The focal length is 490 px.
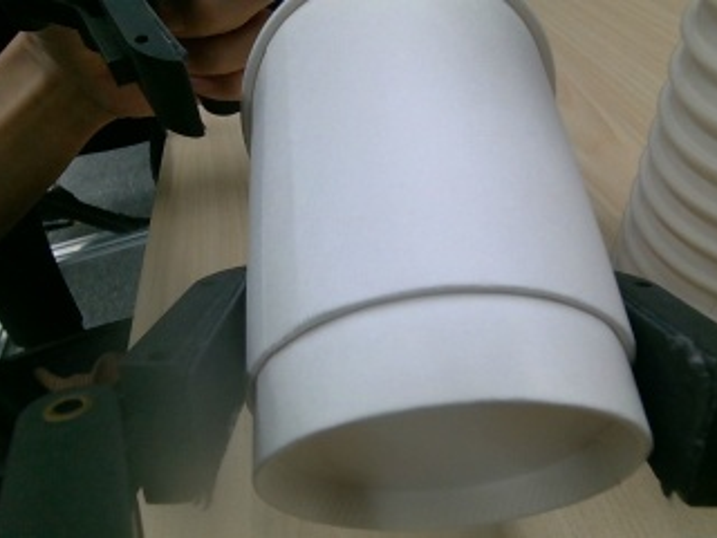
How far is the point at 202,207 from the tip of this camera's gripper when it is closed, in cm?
19.2

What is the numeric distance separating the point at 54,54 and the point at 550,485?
25.4cm

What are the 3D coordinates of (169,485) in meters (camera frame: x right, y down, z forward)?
(-0.027, 0.030, 0.069)

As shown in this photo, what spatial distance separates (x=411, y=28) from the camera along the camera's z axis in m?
0.076

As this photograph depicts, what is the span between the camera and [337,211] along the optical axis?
0.217ft

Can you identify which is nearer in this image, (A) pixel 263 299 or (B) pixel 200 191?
(A) pixel 263 299

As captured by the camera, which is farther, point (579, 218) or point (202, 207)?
point (202, 207)

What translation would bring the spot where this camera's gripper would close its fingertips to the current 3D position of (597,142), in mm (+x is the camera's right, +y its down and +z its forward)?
(117, -75, 147)

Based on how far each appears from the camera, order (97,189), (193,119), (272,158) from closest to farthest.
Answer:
(272,158) → (193,119) → (97,189)

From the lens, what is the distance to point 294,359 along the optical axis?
6.2 cm

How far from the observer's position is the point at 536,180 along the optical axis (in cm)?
7.1

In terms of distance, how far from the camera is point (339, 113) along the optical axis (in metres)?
0.073

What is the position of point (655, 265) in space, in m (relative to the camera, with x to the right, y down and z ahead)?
(0.099, -0.001, 0.158)

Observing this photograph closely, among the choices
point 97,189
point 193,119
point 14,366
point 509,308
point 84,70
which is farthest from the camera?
point 97,189

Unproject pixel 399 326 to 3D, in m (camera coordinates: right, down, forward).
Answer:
(0.005, 0.007, 0.056)

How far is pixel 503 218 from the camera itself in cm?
6.4

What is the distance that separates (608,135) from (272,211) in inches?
9.73

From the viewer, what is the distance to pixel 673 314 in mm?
70

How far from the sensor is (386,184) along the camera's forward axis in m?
0.065

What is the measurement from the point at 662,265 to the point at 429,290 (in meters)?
0.133

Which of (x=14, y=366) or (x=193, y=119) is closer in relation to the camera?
(x=193, y=119)

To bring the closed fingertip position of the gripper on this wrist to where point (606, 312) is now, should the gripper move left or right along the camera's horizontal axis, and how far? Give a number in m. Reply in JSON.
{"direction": "right", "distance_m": 0.021}

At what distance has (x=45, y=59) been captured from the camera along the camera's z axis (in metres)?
0.226

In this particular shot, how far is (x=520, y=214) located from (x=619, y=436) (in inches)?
1.36

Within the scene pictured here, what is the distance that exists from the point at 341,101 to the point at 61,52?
0.204 m

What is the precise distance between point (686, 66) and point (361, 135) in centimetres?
11.2

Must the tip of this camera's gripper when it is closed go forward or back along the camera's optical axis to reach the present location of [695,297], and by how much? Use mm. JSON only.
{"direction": "forward", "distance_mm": 34}
